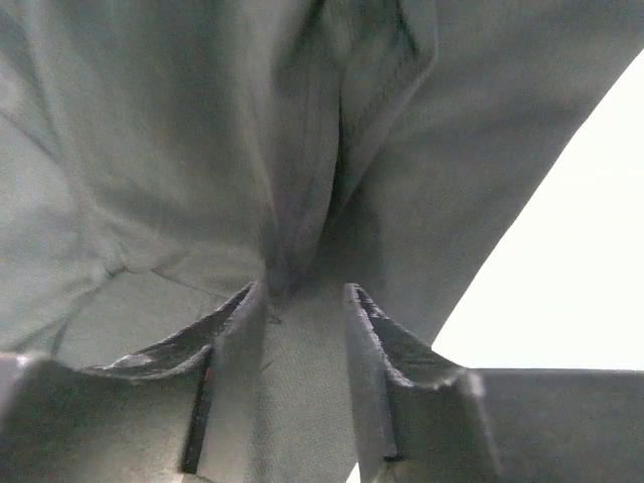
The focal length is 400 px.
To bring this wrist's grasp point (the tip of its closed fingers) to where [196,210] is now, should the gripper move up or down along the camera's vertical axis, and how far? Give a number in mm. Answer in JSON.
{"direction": "up", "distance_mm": 30}

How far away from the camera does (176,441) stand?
0.207 feet

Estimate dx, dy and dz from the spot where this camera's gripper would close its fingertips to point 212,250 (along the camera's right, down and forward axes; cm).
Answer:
(-3.7, -1.5, 0.6)

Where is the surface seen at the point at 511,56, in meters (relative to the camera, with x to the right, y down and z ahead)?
(0.068, -0.067, 0.139)

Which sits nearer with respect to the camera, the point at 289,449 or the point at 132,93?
the point at 132,93

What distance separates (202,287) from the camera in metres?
0.168

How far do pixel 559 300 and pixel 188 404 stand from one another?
166 millimetres

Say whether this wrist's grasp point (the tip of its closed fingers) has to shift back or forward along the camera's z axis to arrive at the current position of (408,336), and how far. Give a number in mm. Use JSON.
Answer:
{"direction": "back", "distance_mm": 56}

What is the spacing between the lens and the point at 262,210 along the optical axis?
0.493ft

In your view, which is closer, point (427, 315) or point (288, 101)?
point (288, 101)

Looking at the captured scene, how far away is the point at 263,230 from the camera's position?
0.499 ft

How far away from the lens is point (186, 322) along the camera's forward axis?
172mm

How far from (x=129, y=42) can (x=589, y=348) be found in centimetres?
22.7

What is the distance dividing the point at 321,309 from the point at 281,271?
0.078ft

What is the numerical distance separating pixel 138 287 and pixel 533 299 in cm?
17.3

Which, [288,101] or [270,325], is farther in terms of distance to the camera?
[270,325]

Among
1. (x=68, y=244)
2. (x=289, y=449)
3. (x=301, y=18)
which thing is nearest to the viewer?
(x=301, y=18)

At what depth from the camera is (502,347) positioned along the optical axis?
7.05 inches

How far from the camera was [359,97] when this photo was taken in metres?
0.143

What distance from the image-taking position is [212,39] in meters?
0.136

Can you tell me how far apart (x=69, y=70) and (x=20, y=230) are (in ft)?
0.222

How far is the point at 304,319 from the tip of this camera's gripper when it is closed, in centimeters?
2.2

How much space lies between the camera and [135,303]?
172 mm

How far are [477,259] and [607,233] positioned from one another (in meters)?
0.056

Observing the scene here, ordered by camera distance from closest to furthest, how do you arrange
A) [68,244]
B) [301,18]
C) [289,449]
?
[301,18] → [68,244] → [289,449]

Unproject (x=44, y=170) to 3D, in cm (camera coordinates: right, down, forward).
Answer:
(-10.7, -2.9, 15.2)

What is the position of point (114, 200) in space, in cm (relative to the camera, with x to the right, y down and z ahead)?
(-8.0, -1.7, 15.1)
